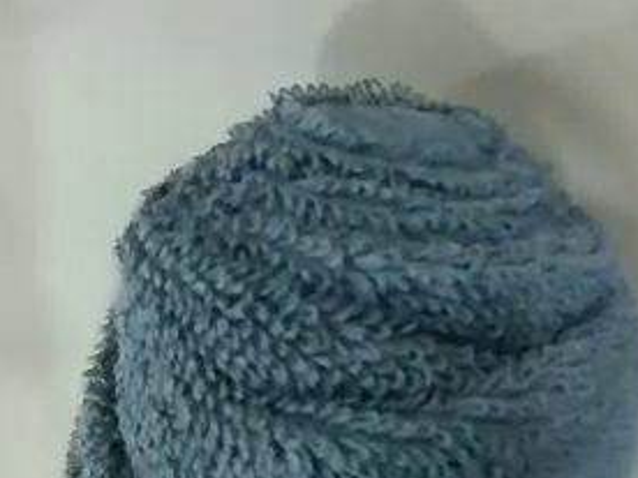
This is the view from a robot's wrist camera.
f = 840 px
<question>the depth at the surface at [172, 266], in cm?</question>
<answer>Roughly 8.5cm.</answer>
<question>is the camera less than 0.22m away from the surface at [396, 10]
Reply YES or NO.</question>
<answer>YES.</answer>
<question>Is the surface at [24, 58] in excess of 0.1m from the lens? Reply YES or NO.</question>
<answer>YES.</answer>
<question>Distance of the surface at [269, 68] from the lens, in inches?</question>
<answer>Roughly 5.5in.</answer>
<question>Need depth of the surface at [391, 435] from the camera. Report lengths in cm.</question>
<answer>Roughly 7.5cm.</answer>
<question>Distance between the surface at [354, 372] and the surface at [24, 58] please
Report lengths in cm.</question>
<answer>Roughly 11.3cm.</answer>
